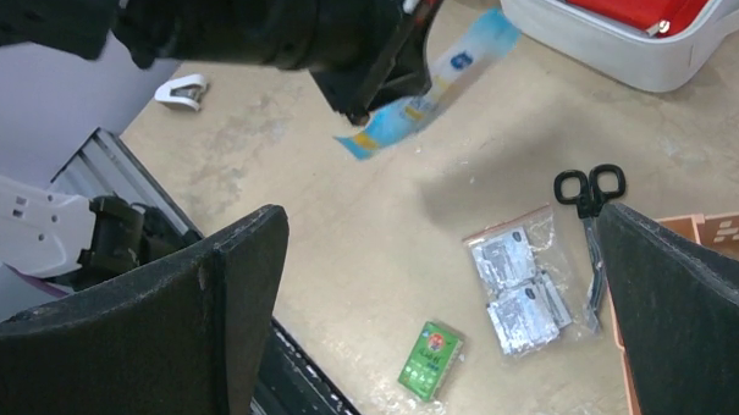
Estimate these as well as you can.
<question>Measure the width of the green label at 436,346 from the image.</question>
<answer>About 3.5 centimetres.</answer>
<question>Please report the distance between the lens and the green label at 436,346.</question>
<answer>About 45.7 centimetres.</answer>
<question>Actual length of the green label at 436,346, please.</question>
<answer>About 5.8 centimetres.</answer>
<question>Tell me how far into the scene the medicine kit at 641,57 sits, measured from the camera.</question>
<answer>About 45.1 centimetres.</answer>
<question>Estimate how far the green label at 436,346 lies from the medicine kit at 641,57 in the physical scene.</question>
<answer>About 30.3 centimetres.</answer>
